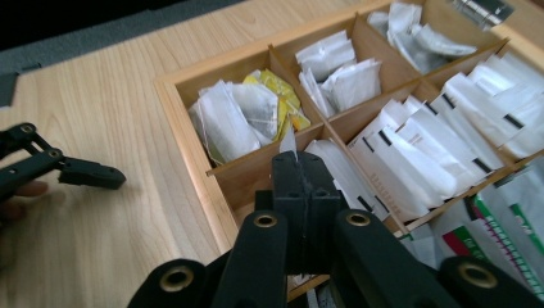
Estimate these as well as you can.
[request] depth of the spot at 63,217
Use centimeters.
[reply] Somewhere near 21.4 cm.
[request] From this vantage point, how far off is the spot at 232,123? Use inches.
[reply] Maybe 6.5 in.
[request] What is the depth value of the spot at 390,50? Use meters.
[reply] Looks like 0.186 m.
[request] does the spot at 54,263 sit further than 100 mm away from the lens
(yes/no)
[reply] Yes.
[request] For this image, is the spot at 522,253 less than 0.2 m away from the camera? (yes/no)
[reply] Yes.
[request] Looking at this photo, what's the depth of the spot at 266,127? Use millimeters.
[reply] About 173 mm.
